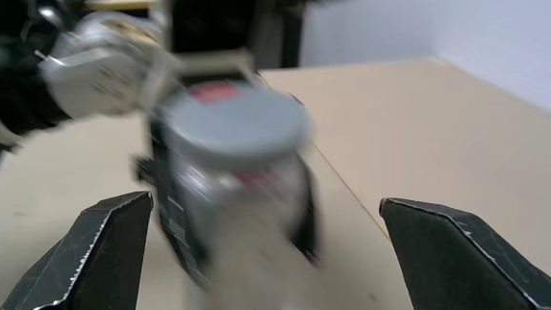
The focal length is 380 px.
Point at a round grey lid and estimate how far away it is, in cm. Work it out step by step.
Location: (227, 125)
Edges: (166, 125), (308, 125)
Span in the image = 308 - 166 = 142 px
Real span ~ 4.6 cm
Depth = focal length * real span / span in the image = 380 * 4.6 / 142 = 12.3 cm
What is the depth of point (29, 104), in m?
0.236
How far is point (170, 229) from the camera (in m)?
0.141
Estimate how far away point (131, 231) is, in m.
0.086
